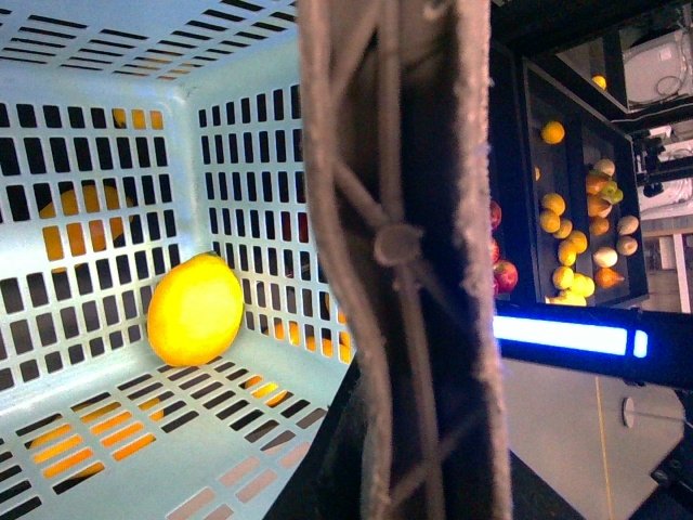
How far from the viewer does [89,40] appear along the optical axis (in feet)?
0.705

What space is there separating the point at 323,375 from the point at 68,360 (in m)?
0.169

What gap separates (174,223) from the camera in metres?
0.324

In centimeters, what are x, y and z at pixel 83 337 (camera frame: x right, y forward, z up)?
(-17.7, 28.9, -4.9)

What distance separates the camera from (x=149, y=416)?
0.274m

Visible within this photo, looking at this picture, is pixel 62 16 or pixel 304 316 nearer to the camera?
pixel 62 16

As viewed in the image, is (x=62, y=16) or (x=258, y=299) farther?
(x=258, y=299)

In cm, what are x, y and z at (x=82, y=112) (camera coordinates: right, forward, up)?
(-16.5, 26.8, 9.6)

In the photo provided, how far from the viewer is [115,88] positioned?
285 mm

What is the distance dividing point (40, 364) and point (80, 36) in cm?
19.6

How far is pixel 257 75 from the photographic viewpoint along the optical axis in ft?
0.889

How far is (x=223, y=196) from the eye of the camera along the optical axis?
328mm

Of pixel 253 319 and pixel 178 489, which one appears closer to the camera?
pixel 178 489

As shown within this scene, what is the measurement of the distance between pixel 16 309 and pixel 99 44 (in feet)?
0.541

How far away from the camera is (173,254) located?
1.082ft

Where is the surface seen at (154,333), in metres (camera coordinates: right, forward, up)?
(-0.137, 0.306, -0.048)

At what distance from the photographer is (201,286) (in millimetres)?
316

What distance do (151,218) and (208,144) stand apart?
2.72 inches

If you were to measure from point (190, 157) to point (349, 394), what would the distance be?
0.958ft

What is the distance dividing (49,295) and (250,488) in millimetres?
178

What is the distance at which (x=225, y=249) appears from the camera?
338 millimetres
